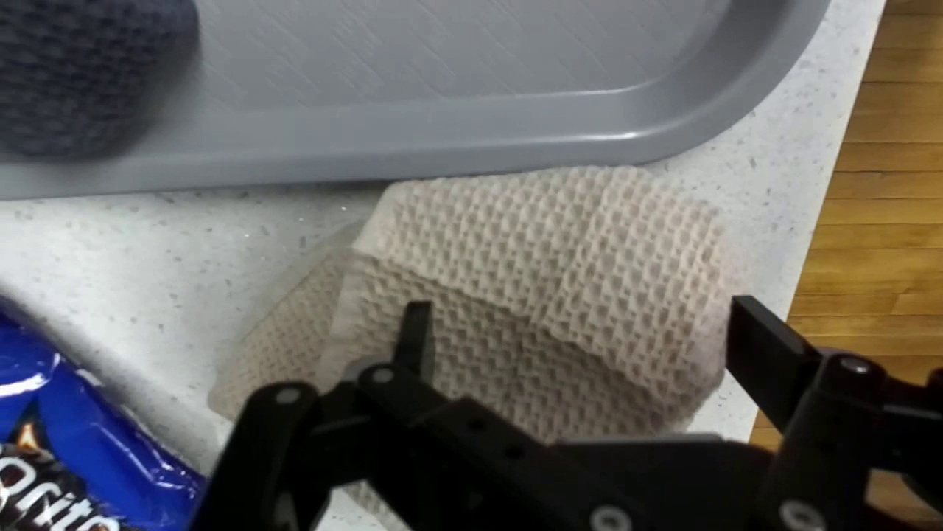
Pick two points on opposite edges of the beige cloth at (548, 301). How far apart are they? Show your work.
Real size ≈ 14.6 cm
Endpoints: (288, 282), (728, 315)
Size in pixels = √((728 − 288)² + (315 − 282)²) = 441 px
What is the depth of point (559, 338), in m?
0.145
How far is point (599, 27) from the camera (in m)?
0.163
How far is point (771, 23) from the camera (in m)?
0.151
